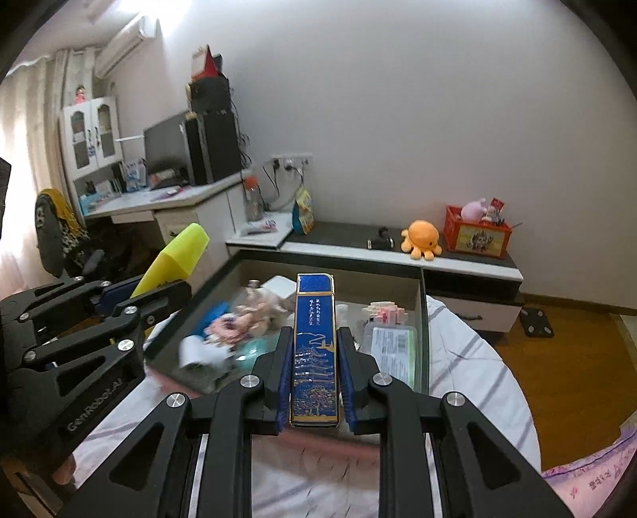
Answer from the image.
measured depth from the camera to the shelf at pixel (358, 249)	106.5 cm
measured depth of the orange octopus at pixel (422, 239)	96.0 cm
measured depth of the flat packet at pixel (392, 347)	22.5 cm
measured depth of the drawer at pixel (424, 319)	22.9 cm
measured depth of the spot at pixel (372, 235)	117.3 cm
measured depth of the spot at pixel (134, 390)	21.5 cm
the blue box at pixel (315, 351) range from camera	10.2 cm
